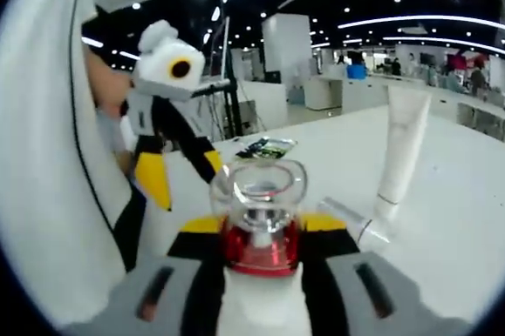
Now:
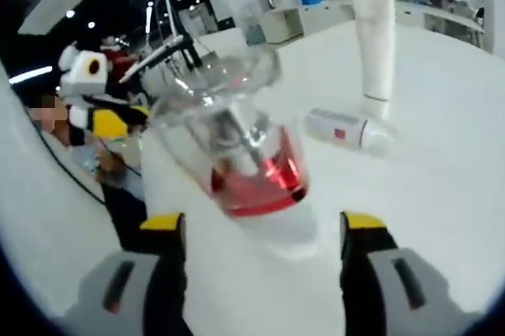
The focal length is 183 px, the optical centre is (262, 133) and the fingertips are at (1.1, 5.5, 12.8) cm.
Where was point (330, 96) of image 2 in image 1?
[347, 186]
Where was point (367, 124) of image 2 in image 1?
[370, 224]
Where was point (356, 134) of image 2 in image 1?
[357, 230]
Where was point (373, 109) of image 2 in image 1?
[382, 209]
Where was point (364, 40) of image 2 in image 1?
[391, 143]
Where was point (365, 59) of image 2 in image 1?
[387, 161]
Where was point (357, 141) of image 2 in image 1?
[356, 236]
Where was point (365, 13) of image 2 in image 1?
[398, 118]
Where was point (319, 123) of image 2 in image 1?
[328, 211]
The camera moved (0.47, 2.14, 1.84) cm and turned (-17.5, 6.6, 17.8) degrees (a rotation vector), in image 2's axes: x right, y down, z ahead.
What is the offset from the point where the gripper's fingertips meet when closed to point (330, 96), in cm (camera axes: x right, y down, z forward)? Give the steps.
In image 1: (347, 186)
Lens distortion: too large to triangulate
Estimated depth: about 30.9 cm
Right of the camera: about 12.1 cm
Down from the camera: about -6.8 cm
From the fingertips = (right, down, depth) - fingertips = (12.1, -6.8, 30.9) - (1.1, 5.5, 12.8) = (11.0, -12.3, 18.1) cm
Between the fingers? no
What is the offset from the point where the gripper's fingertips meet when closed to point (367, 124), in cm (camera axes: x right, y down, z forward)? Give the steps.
In image 1: (370, 224)
Lens distortion: too large to triangulate
Estimated depth: about 19.4 cm
Right of the camera: about 12.6 cm
Down from the camera: about -1.1 cm
From the fingertips = (right, down, depth) - fingertips = (12.6, -1.1, 19.4) - (1.1, 5.5, 12.8) = (11.5, -6.6, 6.6) cm
Between the fingers? no
